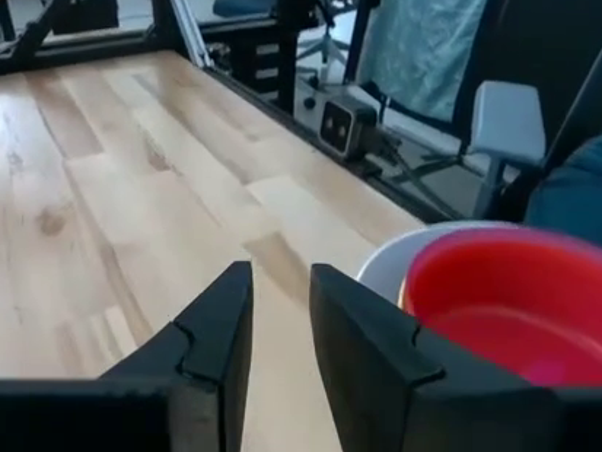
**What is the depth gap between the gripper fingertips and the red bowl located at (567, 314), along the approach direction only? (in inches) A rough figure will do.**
4 in

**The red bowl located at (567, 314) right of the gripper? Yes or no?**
yes

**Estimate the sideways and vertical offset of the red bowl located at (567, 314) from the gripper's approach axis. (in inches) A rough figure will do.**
right: 6 in / down: 3 in

